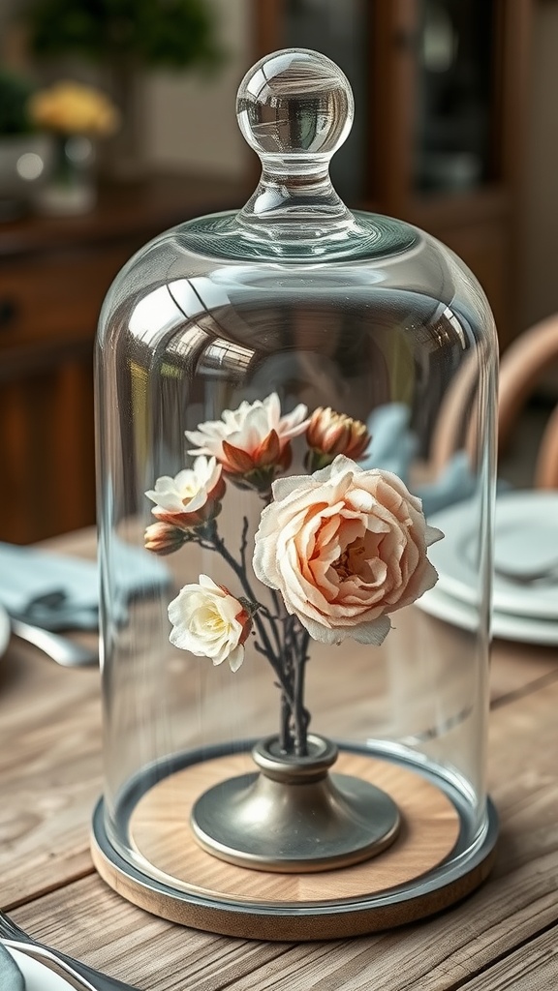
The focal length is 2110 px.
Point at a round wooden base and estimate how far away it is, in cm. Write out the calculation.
Position in the image: (292, 897)
Edge pixels: (95, 861), (488, 861)
Apparent size = 488 - 95 = 393 px
True size ≈ 17.5 cm
Distance = focal length · true size / apparent size = 2110 · 17.5 / 393 = 94.0 cm
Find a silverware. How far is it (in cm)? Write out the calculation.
Position in the image: (54, 645)
Edge pixels: (11, 623), (97, 663)
Apparent size = √((97 - 11)² + (663 - 623)²) = 95 px
True size ≈ 5.4 cm
Distance = focal length · true size / apparent size = 2110 · 5.4 / 95 = 119.9 cm
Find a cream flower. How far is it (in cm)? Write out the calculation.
Position in the image: (345, 550)
Edge pixels: (281, 479), (396, 608)
Apparent size = √((396 - 281)² + (608 - 479)²) = 173 px
True size ≈ 7.3 cm
Distance = focal length · true size / apparent size = 2110 · 7.3 / 173 = 89.0 cm
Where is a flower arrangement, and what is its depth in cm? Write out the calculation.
Position in the image: (296, 545)
Edge pixels: (270, 397), (306, 750)
Apparent size = √((306 - 270)² + (750 - 397)²) = 355 px
True size ≈ 15.3 cm
Distance = focal length · true size / apparent size = 2110 · 15.3 / 355 = 90.9 cm
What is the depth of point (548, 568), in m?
1.27
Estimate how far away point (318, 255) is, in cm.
94.0
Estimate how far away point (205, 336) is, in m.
0.96
